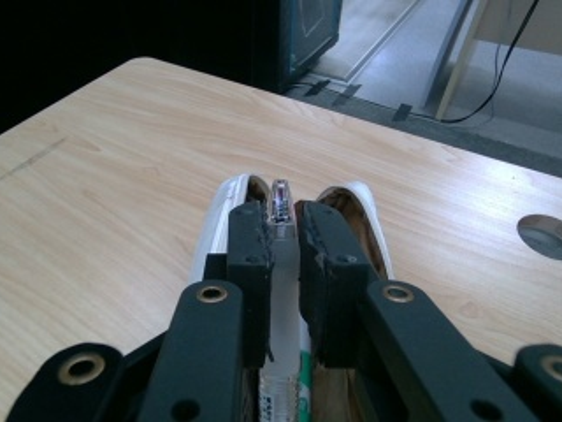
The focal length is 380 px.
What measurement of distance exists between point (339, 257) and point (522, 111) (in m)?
1.81

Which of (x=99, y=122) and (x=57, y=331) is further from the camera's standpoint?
(x=99, y=122)

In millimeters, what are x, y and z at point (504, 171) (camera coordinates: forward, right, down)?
(393, 219, -39)

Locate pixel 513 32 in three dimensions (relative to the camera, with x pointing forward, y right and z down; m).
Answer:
(1.298, 0.753, -0.581)

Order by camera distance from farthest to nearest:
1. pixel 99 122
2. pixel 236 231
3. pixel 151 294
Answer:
pixel 99 122 > pixel 151 294 > pixel 236 231

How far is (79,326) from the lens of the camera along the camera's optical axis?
266 millimetres

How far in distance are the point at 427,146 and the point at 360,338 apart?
0.38 meters

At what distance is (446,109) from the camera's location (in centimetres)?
157.4

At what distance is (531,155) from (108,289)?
151.6cm

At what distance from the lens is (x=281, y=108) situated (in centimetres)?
46.3

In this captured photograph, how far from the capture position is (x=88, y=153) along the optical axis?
0.40 m

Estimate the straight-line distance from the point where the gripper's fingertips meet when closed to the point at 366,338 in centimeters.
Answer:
4.5

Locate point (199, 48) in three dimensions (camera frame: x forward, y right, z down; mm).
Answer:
(1244, -272, -539)

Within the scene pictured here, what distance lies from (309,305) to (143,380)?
0.126 ft

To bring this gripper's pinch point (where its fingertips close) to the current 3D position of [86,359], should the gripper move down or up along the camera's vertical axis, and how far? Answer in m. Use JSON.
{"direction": "down", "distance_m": 0.016}

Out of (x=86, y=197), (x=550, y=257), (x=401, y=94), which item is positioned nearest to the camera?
(x=550, y=257)

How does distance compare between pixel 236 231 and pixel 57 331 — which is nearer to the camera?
pixel 236 231

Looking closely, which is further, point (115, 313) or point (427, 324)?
point (115, 313)

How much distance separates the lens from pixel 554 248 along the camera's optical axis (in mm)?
334

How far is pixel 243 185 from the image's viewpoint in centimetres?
21.4

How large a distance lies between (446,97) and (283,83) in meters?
0.64

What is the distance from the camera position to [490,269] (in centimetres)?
31.2

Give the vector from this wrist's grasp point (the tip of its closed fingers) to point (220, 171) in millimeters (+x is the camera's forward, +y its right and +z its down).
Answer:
(270, -61, -46)

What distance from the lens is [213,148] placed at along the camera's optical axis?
0.41 metres

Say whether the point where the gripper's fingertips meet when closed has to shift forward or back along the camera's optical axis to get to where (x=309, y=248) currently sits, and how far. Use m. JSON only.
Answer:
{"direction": "back", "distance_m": 0.027}

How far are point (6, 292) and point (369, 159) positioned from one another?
1.144 ft

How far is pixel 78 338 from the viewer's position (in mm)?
260
